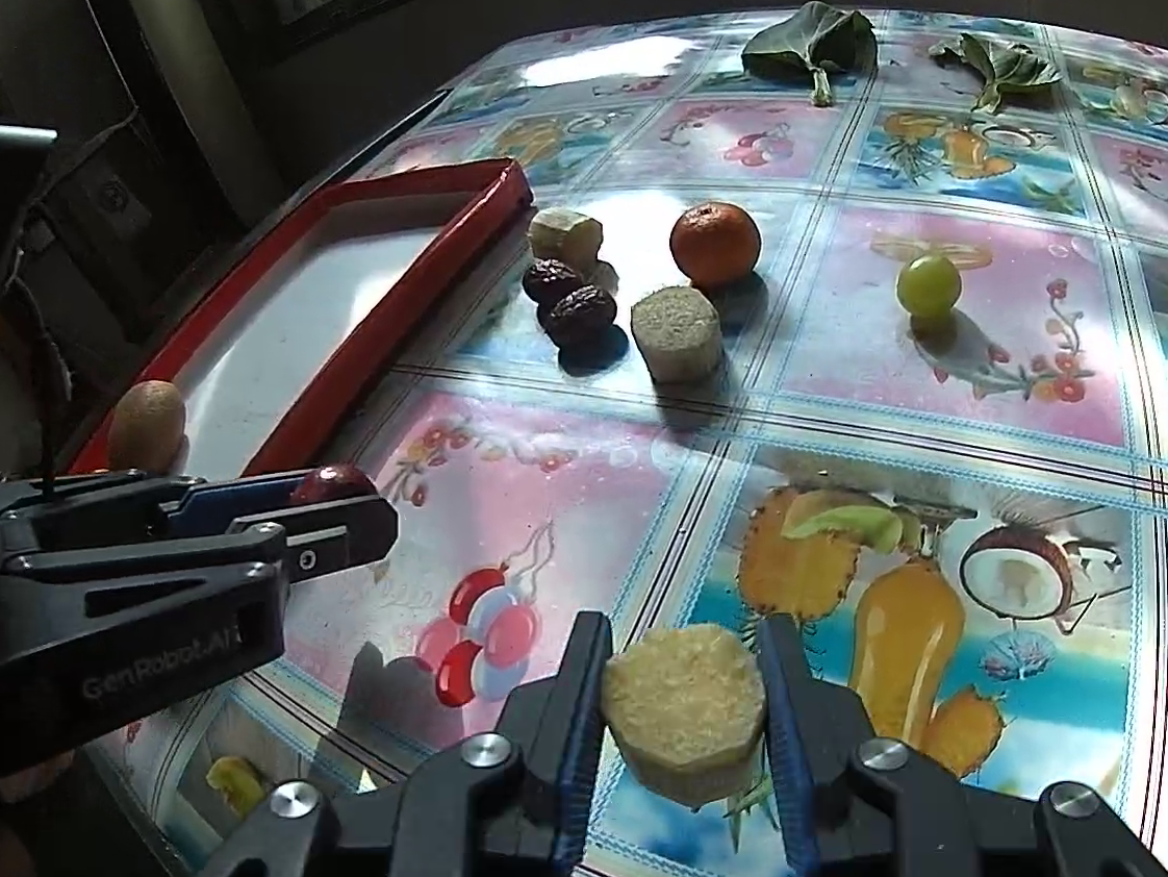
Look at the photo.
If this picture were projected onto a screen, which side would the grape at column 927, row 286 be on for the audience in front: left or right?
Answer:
Right.
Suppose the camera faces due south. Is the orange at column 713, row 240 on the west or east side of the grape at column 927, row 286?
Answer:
East.
